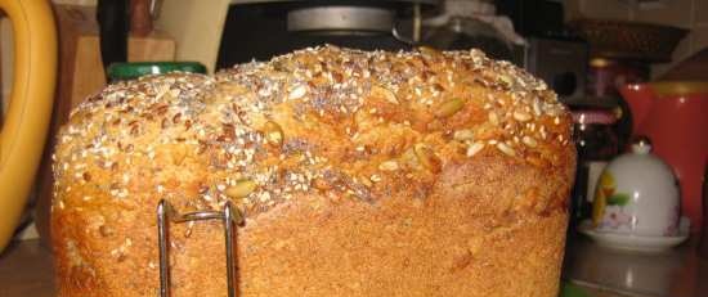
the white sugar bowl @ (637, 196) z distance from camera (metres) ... 1.23
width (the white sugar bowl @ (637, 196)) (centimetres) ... 10
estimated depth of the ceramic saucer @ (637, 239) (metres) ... 1.22
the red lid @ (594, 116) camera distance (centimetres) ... 131
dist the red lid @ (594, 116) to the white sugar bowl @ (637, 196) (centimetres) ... 13
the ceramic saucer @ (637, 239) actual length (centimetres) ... 12
